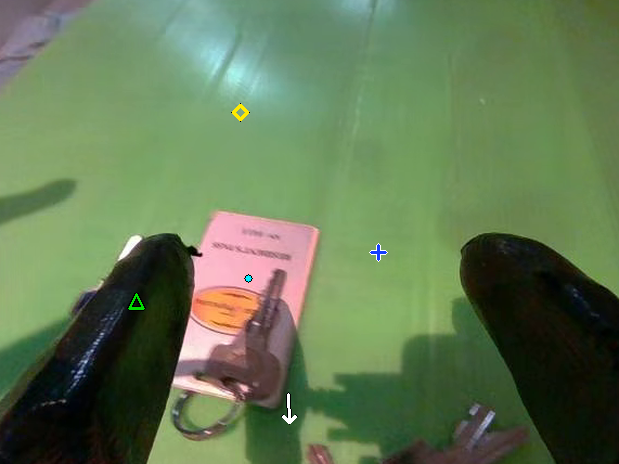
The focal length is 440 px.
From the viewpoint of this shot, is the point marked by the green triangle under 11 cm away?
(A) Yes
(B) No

A

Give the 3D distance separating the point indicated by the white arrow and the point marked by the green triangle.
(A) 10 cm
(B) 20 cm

A

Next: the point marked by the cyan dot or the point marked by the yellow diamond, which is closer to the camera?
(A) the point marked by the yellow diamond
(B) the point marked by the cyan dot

B

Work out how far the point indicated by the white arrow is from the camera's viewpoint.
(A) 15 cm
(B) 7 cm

A

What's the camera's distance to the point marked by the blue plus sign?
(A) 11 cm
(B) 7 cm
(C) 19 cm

C

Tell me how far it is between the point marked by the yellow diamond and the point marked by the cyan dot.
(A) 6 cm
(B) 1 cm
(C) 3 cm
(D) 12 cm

D

